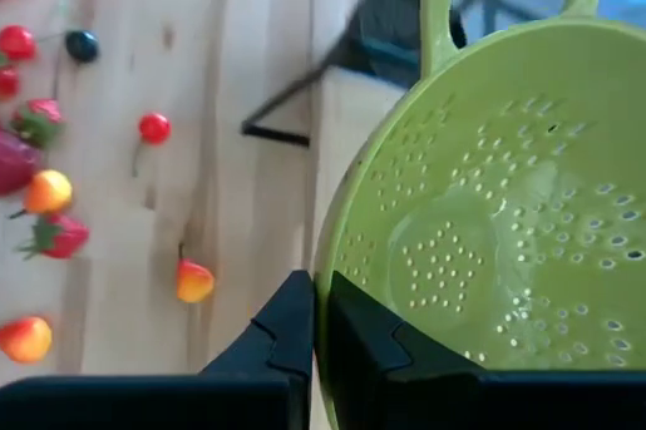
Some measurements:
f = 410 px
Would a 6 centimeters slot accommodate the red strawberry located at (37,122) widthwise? yes
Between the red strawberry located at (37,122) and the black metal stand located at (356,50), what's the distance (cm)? The red strawberry located at (37,122) and the black metal stand located at (356,50) are 22.6 centimeters apart.
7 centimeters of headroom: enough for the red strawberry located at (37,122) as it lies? yes
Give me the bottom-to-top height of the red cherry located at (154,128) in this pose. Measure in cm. As it sits, the red cherry located at (154,128) is 1.7 centimeters tall.
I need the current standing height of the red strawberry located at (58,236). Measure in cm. The red strawberry located at (58,236) stands 3.1 centimeters high.
